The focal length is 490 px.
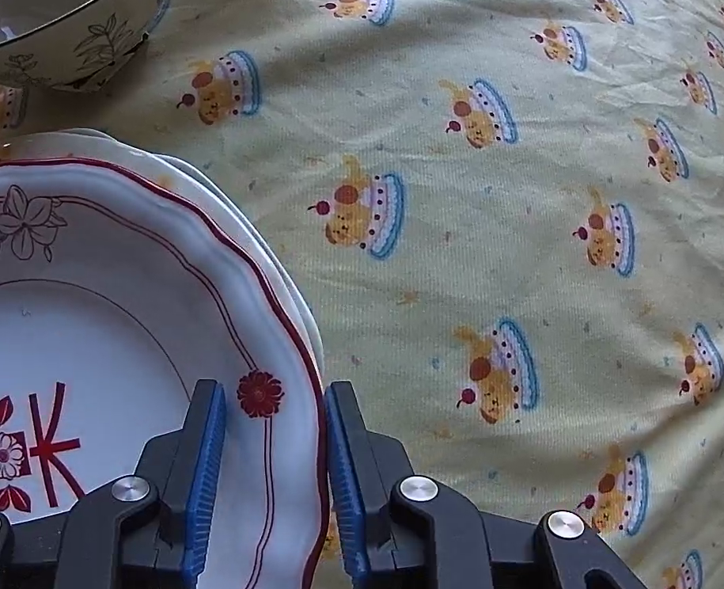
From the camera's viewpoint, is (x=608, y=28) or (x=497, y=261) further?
(x=608, y=28)

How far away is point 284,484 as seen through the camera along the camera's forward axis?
0.345ft

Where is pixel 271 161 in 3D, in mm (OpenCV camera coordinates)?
(-35, -53, 186)

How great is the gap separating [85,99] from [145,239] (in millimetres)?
121

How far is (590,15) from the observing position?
0.245m

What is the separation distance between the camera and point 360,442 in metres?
0.094

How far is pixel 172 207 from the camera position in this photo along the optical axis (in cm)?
11.3

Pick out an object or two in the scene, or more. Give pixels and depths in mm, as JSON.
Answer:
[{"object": "yellow tablecloth", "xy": [513, 127], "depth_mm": 210}]

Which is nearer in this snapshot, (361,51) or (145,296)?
(145,296)

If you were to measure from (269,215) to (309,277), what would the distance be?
0.029m

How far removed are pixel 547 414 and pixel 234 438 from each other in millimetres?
126

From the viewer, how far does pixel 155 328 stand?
122 millimetres

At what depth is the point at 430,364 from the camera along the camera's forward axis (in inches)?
7.00

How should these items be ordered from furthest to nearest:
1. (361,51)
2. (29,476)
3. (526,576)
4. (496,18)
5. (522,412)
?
(496,18) → (361,51) → (522,412) → (29,476) → (526,576)

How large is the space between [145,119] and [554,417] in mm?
206

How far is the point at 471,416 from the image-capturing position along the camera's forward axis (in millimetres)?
175

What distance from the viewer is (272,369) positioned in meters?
0.110

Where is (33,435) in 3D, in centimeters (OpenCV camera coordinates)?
(-9.4, 4.4, 11.5)
